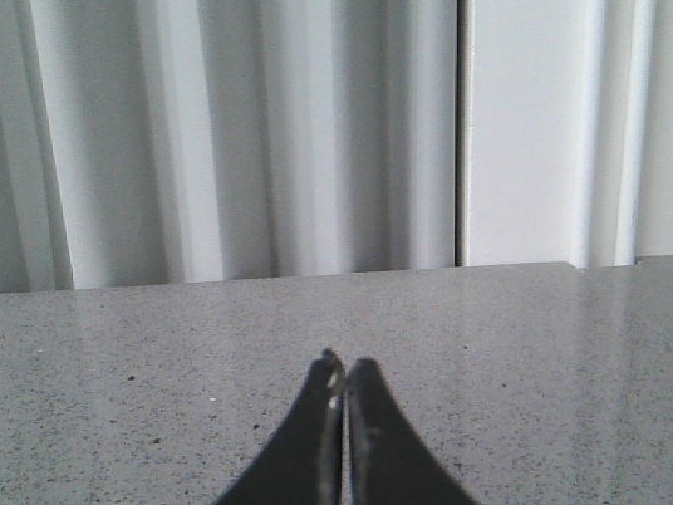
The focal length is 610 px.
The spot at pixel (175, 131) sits 628 mm from the camera.
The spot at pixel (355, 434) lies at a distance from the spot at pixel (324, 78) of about 563 mm.
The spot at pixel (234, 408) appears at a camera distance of 410 mm.
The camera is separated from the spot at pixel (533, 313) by 542 mm.
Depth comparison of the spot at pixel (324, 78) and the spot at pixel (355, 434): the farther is the spot at pixel (324, 78).
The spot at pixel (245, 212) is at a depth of 660 mm.
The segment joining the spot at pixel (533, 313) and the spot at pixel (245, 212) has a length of 310 mm.
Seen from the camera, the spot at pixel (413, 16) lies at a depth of 598 mm.
